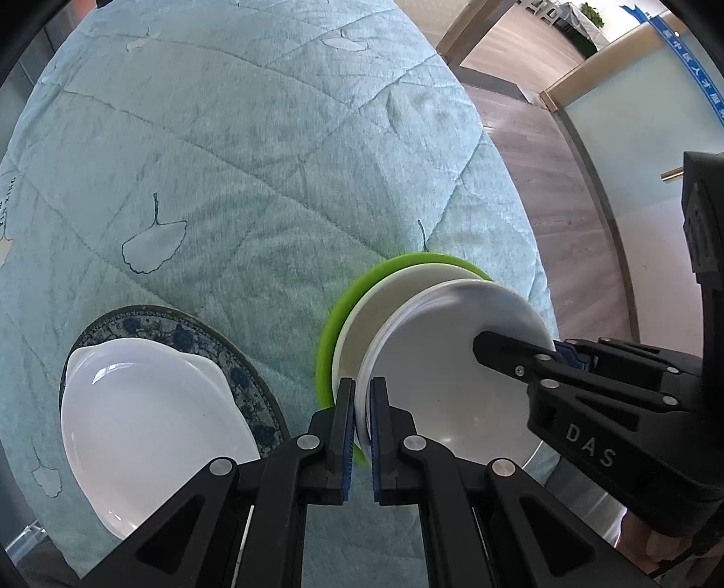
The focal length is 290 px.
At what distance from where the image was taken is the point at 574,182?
3.657ft

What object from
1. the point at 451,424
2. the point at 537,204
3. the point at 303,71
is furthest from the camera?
the point at 537,204

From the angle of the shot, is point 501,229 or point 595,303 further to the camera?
point 595,303

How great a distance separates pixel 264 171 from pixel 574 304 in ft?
4.06

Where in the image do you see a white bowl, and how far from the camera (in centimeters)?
(440, 375), 13.5 centimeters

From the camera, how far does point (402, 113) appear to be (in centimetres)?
22.3

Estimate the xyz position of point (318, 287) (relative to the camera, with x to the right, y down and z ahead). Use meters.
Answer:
(-0.027, -0.004, 0.182)

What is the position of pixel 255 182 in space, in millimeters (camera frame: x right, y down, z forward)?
(-73, -78, 179)

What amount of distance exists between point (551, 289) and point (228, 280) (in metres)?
1.09

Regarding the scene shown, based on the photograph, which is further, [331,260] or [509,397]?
[331,260]

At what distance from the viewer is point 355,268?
190 mm

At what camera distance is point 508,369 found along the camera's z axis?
0.406 ft

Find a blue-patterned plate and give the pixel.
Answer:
[188, 332]

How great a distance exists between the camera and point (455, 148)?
0.764 feet

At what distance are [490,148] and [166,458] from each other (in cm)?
38.2

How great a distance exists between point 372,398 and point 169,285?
0.14 meters

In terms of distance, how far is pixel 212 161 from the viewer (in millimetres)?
172

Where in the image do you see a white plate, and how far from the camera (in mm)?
[146,426], 129 mm

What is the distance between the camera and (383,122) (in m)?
0.21

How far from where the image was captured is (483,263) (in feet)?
0.72
